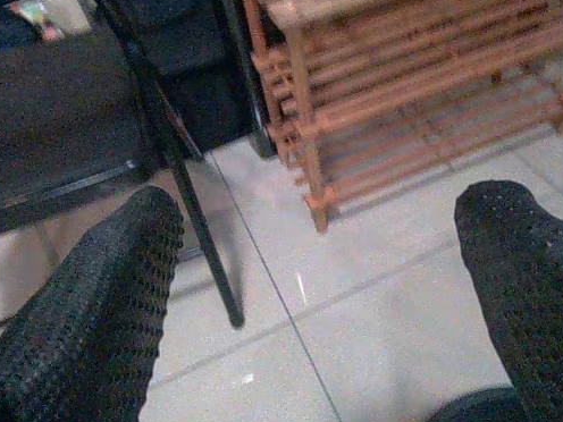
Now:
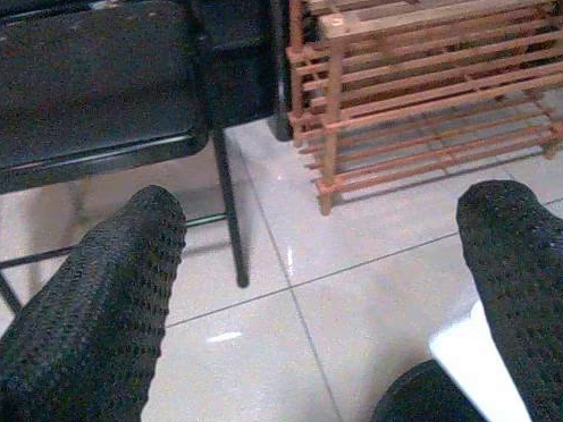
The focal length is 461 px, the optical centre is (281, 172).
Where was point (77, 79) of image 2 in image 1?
[12, 120]
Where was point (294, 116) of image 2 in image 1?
[273, 128]
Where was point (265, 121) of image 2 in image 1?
[245, 140]
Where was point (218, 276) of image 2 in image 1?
[208, 319]
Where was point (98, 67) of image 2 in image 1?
[35, 103]
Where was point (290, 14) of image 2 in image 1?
[247, 18]
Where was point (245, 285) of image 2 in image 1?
[241, 325]
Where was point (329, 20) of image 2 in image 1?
[280, 7]
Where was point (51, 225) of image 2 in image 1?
[24, 285]
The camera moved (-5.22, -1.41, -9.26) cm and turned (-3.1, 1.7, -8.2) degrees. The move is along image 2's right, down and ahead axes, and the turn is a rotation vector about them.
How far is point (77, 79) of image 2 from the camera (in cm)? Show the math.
Match in image 1: (12, 120)
Lens distortion: small
Corrected for the turn = (12, 120) rotated by (3.1, -1.7, 8.2) degrees = (3, 53)
Shift in x = 3 - 77 = -74 px
Pixels from centre = 3 - 281 = -278 px
Depth = (focal length · move right - pixels from centre · move ahead) / shift = (461 · (-5.22) - (-278) · (-9.26)) / (-74) = (-2406.42 - 2574.28) / (-74) = -4980.7 / (-74) = 67.3 cm
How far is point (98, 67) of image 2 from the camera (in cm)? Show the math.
Match in image 1: (35, 103)
Lens distortion: small
Corrected for the turn = (35, 103) rotated by (3.1, -1.7, 8.2) degrees = (29, 39)
Shift in x = 29 - 98 = -69 px
Pixels from centre = 29 - 281 = -252 px
Depth = (focal length · move right - pixels from centre · move ahead) / shift = (461 · (-5.22) - (-252) · (-9.26)) / (-69) = (-2406.42 - 2333.52) / (-69) = -4739.94 / (-69) = 68.7 cm
